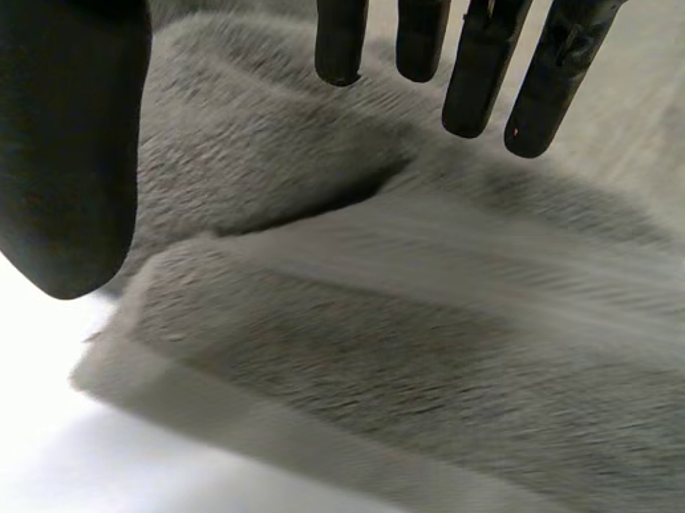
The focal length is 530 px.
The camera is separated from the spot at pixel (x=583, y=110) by 575 millimeters.
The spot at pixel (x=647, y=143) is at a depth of 542 millimeters.
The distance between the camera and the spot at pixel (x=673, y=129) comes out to 524 millimeters.
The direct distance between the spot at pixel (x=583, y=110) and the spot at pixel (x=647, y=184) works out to 104 millimeters.
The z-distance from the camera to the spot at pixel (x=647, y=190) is 550 millimeters.
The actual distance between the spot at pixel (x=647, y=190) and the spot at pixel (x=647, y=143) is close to 48 millimeters.
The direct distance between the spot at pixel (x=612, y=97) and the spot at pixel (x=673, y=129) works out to 68 millimeters.
